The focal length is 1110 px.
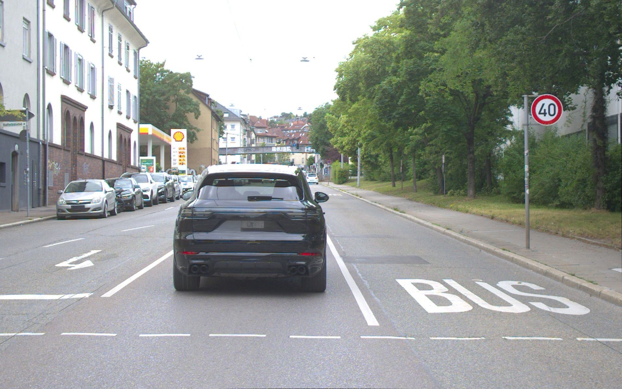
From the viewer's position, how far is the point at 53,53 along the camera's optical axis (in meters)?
48.3

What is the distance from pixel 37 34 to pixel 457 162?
22.3m

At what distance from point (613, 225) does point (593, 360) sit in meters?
16.6

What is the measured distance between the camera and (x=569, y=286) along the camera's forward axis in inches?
635

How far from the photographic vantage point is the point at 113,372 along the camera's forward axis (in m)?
8.77

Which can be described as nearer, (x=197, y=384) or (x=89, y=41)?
(x=197, y=384)

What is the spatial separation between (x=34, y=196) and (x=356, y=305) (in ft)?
109

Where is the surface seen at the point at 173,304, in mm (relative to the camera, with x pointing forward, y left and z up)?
(13236, 1619, -1344)

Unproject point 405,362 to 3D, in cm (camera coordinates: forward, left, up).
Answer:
(933, -81, -143)

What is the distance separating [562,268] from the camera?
17.7 m

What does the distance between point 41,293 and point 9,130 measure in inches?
1086

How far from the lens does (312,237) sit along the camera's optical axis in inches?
529

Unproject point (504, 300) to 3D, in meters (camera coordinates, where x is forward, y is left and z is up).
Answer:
(14.17, -2.50, -1.40)

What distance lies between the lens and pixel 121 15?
65.7 metres

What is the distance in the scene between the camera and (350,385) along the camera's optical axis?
8.35 metres

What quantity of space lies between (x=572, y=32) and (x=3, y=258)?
44.1 ft

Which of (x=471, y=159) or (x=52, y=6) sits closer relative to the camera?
(x=52, y=6)

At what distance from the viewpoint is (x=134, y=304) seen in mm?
13136

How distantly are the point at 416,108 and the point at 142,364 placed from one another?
121 ft

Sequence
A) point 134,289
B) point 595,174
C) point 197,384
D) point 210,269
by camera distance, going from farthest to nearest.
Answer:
point 595,174, point 134,289, point 210,269, point 197,384

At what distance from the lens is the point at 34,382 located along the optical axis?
8.27 meters

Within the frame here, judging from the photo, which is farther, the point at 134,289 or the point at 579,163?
the point at 579,163

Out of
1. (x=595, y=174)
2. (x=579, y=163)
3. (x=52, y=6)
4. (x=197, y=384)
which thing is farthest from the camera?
(x=52, y=6)
